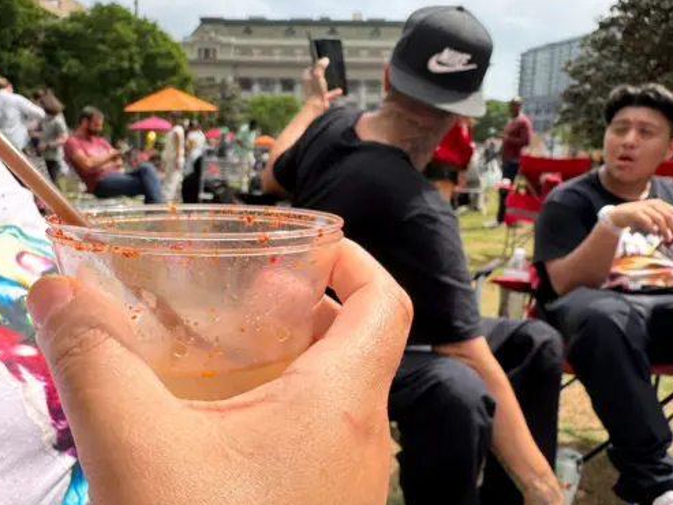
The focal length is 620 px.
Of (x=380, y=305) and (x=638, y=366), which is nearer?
(x=380, y=305)

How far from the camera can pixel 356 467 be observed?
0.59 m

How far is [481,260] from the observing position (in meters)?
7.33

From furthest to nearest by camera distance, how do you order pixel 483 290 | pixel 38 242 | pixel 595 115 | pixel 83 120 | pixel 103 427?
pixel 595 115 > pixel 83 120 > pixel 483 290 > pixel 38 242 > pixel 103 427

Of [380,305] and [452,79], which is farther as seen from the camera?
[452,79]

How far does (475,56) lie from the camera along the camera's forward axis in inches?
79.0

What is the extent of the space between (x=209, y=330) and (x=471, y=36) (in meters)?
1.64

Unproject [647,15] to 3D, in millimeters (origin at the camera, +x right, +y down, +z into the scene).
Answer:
(10305, -7845, 20902)

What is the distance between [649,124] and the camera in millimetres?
3004

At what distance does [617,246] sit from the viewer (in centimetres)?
251

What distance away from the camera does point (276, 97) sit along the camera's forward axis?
7944 cm

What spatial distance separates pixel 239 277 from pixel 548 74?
83841mm

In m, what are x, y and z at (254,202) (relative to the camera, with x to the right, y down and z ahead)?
(-0.44, -0.27, 3.33)

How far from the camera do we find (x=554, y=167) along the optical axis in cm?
653

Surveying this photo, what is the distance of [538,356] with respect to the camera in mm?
2175

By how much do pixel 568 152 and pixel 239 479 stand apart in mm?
41876

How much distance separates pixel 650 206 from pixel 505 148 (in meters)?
8.35

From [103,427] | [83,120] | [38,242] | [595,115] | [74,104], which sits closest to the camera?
[103,427]

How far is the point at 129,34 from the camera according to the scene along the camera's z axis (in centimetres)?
3950

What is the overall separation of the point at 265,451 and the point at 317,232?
237 mm

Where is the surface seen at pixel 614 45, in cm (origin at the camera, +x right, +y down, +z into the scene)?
(1053, -782, 2384)

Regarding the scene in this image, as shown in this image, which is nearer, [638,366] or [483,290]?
[638,366]

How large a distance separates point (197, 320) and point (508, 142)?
1035 cm
